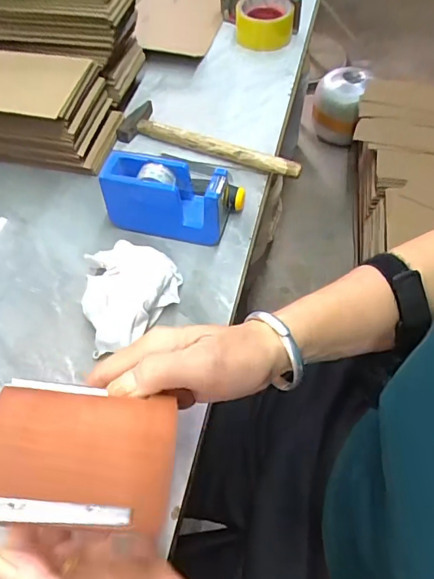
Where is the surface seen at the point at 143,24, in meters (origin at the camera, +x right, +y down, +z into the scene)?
(-0.144, -0.520, 0.883)

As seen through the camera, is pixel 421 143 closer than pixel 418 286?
No

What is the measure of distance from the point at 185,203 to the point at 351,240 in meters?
1.06

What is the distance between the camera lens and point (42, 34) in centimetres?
53.7

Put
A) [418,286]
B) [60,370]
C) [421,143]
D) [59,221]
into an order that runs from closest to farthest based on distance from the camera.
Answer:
[418,286]
[60,370]
[59,221]
[421,143]

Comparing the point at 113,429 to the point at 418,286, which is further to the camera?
the point at 418,286

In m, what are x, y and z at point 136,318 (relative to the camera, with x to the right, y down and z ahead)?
(-0.074, 0.026, 0.413)

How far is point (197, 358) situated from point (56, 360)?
0.686 feet

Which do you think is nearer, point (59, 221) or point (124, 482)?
point (124, 482)

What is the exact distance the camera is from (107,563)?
29.1cm

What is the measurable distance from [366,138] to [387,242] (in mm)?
285

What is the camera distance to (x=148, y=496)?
24.1 centimetres

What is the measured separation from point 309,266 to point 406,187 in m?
0.40

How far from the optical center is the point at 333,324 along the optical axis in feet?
1.07

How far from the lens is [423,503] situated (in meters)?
0.22

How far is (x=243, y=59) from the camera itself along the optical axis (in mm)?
678

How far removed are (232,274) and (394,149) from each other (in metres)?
0.92

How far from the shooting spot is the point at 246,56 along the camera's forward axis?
0.69 meters

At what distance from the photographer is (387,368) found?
1.187 feet

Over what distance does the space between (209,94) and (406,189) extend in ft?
2.25

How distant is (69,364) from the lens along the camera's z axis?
0.43 meters

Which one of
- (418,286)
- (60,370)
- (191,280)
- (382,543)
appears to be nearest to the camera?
(382,543)

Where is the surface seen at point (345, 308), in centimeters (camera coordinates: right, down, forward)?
(9.3, 1.4, 32.9)
